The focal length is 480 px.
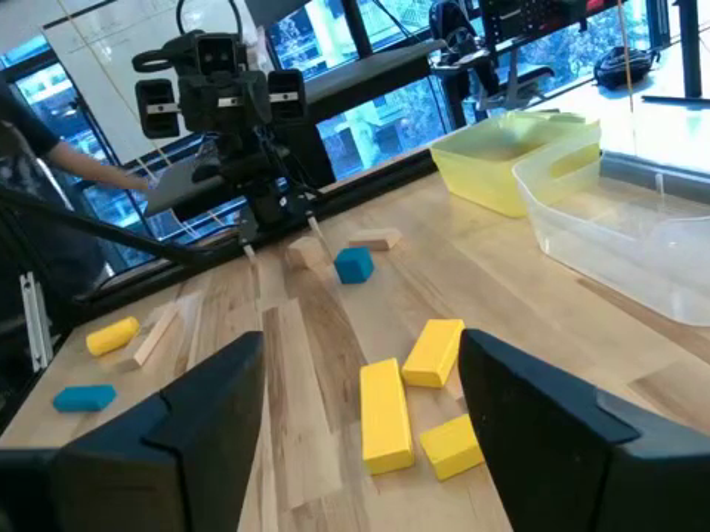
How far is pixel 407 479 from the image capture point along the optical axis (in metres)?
0.28

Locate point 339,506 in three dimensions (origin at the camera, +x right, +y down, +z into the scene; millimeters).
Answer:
(-10, 143, 284)

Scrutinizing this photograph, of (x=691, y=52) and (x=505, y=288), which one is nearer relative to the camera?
(x=505, y=288)

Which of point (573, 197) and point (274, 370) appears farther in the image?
point (573, 197)

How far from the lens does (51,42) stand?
2791 mm

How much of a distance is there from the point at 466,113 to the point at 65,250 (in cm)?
257.6

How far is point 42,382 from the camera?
1.914ft

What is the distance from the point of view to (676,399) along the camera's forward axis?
27.5 centimetres

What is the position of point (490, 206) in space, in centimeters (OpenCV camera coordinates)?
(16.0, -7.1, 58.3)

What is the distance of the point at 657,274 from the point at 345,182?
591mm

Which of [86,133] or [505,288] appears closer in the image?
[505,288]

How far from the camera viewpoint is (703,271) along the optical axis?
0.29m

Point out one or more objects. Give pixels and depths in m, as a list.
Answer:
- yellow blocks (386, 417): 0.315 m

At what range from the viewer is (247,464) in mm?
89

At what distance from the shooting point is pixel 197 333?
55.5cm

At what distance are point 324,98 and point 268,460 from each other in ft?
2.95

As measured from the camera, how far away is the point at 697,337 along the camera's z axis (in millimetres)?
310

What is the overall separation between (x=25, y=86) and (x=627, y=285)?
12.253 ft
